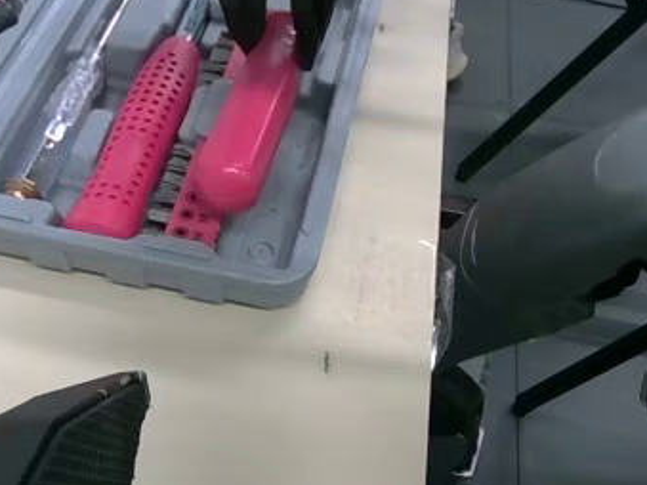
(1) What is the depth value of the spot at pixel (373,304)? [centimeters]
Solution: 24.7 centimeters.
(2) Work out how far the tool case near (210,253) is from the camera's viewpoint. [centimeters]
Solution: I'd estimate 23.2 centimeters.
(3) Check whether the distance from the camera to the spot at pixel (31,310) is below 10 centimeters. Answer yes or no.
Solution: No
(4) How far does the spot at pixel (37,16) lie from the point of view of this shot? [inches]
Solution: It's roughly 11.8 inches from the lens.
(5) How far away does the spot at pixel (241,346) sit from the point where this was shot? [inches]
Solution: It's roughly 9.1 inches from the lens.
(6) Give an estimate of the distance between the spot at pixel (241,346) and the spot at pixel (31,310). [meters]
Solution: Close to 0.066 meters.
